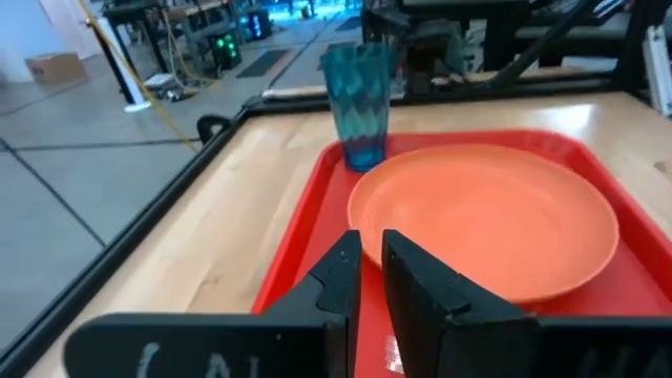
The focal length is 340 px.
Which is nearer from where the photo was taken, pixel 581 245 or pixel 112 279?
pixel 581 245

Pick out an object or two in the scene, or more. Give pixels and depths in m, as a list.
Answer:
- plate (494,214): 0.376 m
- cup (357,88): 0.419 m

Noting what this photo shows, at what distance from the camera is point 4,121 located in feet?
13.176

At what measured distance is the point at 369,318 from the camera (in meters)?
0.293

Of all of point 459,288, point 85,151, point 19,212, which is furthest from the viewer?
point 85,151

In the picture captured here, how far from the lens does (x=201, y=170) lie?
1.836ft

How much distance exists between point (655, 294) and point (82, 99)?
5697 mm

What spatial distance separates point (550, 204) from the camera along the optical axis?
0.362m

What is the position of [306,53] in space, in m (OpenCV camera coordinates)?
(-0.479, -2.049, 4.992)

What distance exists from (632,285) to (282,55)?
17.502ft

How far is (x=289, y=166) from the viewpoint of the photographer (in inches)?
21.29

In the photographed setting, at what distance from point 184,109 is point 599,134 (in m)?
3.817

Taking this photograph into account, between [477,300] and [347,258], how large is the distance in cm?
3.2

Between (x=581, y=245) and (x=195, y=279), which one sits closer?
(x=581, y=245)

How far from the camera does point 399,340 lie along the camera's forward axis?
86 mm

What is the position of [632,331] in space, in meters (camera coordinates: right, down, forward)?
(0.030, 0.014, 0.034)

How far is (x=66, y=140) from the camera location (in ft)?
10.883

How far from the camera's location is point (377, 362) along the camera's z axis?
26.1 centimetres
